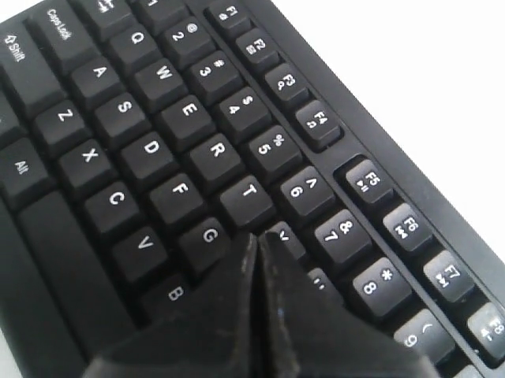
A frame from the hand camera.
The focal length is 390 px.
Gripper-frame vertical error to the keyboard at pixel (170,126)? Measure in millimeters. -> 40 millimeters up
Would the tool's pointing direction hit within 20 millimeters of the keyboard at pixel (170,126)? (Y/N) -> N
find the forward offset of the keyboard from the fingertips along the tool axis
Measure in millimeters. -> 36 millimeters
